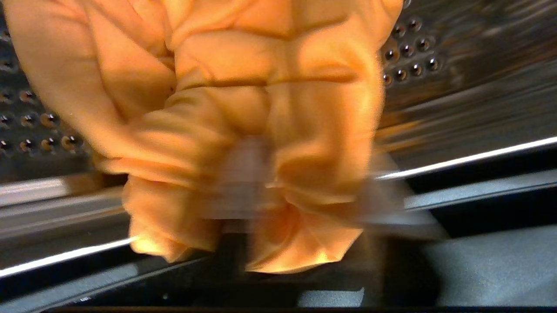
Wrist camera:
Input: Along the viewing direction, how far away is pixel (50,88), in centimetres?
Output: 10.9 cm
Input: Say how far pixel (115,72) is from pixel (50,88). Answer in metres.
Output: 0.024 m
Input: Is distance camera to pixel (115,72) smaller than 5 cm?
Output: No
